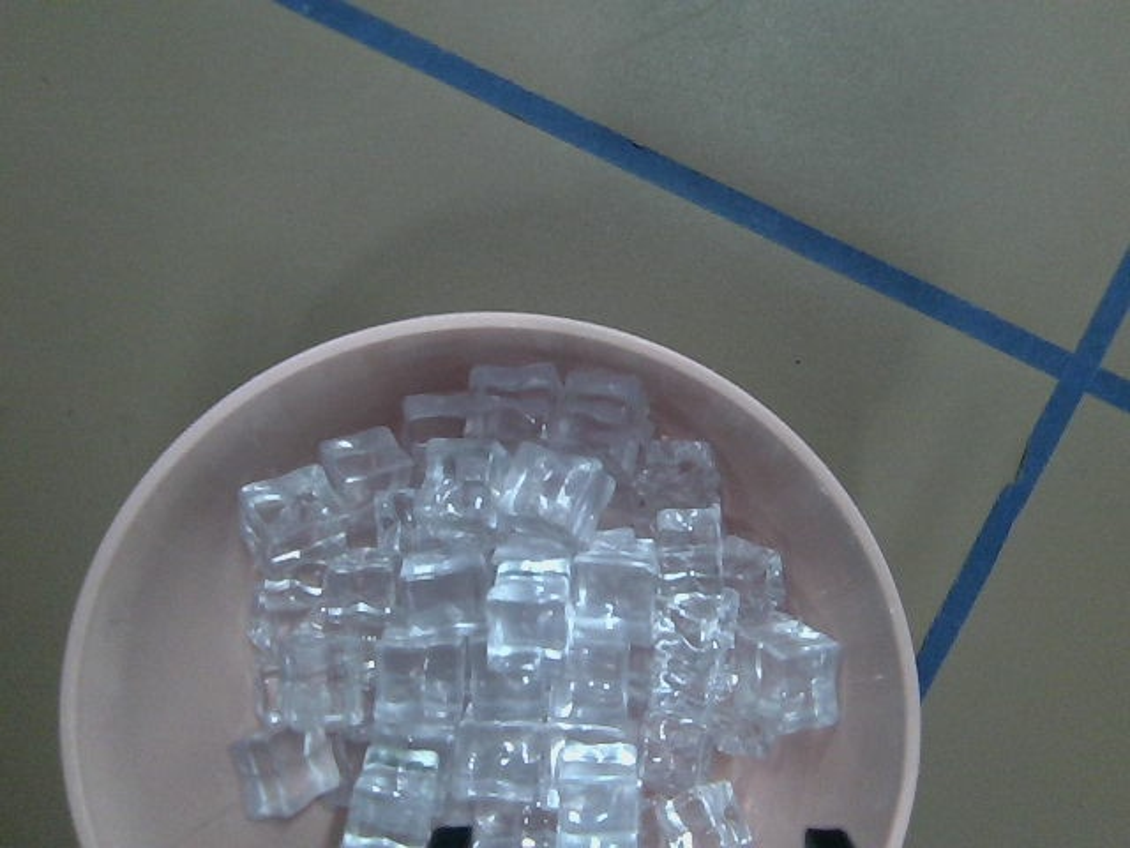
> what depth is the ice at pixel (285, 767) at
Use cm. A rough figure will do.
The camera sees the ice at pixel (285, 767) at a depth of 24 cm.
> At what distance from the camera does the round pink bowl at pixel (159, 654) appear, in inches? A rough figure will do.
The round pink bowl at pixel (159, 654) sits 9 in from the camera.
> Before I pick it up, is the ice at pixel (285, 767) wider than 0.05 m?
No
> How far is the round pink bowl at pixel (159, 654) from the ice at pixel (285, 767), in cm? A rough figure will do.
The distance separating the round pink bowl at pixel (159, 654) and the ice at pixel (285, 767) is roughly 5 cm.
